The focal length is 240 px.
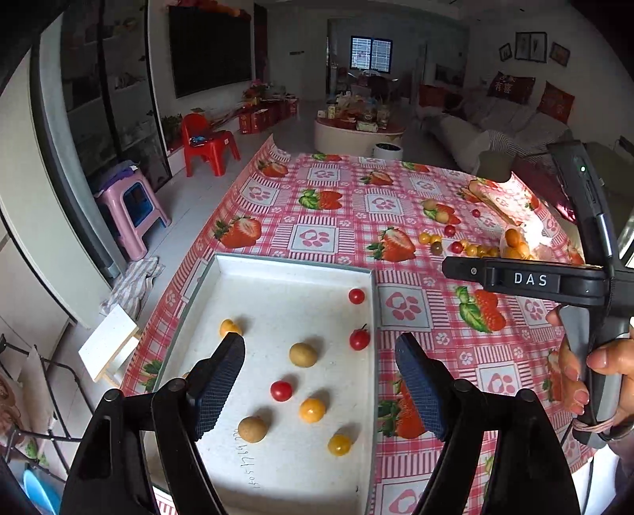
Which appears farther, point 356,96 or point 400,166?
point 356,96

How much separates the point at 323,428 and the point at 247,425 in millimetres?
72

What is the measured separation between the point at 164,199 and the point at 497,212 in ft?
6.474

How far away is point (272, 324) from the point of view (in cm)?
27.6

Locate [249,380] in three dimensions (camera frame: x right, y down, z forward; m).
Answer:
(-0.072, 0.113, 0.228)

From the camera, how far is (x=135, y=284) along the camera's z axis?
0.993m

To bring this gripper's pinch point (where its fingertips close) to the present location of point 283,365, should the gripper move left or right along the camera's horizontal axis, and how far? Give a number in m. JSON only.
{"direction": "left", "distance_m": 0.038}

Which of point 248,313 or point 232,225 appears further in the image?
point 232,225

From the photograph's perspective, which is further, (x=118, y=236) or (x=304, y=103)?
(x=304, y=103)

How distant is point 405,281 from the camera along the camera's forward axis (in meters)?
0.332

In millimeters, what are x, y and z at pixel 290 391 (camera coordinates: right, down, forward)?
(-28, 114, 211)

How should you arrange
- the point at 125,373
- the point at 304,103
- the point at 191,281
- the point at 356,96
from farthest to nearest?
the point at 304,103 → the point at 356,96 → the point at 191,281 → the point at 125,373

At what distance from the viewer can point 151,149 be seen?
139.9 centimetres

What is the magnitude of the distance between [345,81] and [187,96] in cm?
452.5

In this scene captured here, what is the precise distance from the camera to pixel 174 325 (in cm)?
25.3

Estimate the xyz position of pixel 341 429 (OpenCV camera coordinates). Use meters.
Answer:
(0.021, 0.152, 0.198)

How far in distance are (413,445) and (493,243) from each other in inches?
16.27

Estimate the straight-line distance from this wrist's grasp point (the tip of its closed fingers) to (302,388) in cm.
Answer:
12.8

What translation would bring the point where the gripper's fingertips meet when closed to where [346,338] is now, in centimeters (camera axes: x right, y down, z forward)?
(3.1, 4.2, 13.9)

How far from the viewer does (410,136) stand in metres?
2.694

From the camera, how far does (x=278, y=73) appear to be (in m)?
3.473

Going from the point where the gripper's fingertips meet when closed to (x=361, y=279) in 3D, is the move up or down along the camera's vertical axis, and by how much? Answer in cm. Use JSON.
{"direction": "up", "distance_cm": 2.4}

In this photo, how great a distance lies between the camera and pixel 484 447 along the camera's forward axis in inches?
6.66

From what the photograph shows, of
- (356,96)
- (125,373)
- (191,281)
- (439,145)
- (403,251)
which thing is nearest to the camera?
(125,373)

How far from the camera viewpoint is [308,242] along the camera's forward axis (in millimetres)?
385

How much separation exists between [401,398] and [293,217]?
338mm

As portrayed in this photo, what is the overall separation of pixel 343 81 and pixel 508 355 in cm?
643.0
